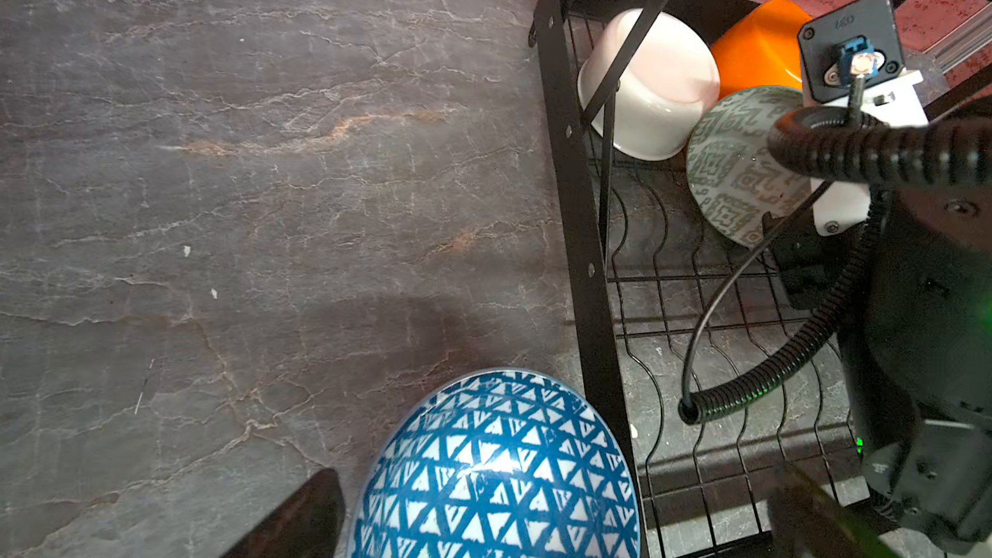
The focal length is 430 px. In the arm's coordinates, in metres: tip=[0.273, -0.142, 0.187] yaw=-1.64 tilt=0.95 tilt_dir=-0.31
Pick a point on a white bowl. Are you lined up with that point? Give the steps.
White bowl: pixel (650, 90)
Where the gripper would land, going straight down: (477, 480)
Gap right in the image ≈ 0.106 m
Gap up in the image ≈ 0.230 m
Image right, in the arm's axes = (cos(yaw), sin(yaw)) = (cos(-1.64), sin(-1.64)) = (-0.069, -0.998)
Image up, in the arm's axes = (-sin(yaw), cos(yaw)) = (0.998, -0.069)
Move = gap right × image right + gap up × image up = 0.106 × (-0.069, -0.998) + 0.230 × (0.998, -0.069) = (0.222, -0.122) m
New position = tip + move = (0.273, -0.142) + (0.222, -0.122) = (0.495, -0.264) m
Distance to move = √(0.222² + (-0.122)²) = 0.253 m
Lined up (within 0.02 m)? 0.253 ≥ 0.02, so no
